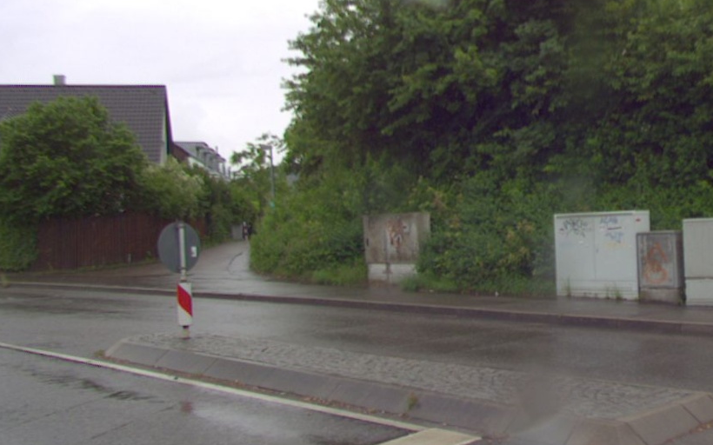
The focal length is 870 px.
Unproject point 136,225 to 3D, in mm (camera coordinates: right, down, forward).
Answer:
(-7183, 107, 30828)

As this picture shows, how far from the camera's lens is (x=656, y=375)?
47.2 feet

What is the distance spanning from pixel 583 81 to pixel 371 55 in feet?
19.9

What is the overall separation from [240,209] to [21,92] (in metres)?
12.4

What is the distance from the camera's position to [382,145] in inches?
1005

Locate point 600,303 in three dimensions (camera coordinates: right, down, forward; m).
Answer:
(4.41, 1.43, 15.25)

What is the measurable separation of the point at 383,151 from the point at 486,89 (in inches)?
240

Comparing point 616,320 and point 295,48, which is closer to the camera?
point 616,320

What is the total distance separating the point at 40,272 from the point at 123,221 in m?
2.96

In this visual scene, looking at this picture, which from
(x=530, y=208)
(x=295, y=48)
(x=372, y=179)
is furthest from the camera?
(x=295, y=48)

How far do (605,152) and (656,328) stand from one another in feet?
25.5

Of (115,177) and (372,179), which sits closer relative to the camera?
(372,179)

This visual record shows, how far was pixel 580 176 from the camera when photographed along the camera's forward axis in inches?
755

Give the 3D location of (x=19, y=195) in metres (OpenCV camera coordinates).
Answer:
(-10.37, -0.82, 29.64)

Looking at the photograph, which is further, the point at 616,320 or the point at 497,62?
the point at 497,62

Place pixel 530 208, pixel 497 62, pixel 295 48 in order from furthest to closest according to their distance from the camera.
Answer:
pixel 295 48 → pixel 497 62 → pixel 530 208

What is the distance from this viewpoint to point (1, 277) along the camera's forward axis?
102 ft

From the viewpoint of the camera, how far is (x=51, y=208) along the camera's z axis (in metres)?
29.2

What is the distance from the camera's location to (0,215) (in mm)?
30635

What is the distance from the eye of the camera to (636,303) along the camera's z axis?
578 inches

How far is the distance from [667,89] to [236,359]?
442 inches

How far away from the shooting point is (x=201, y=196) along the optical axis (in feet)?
128

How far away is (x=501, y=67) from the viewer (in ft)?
64.7
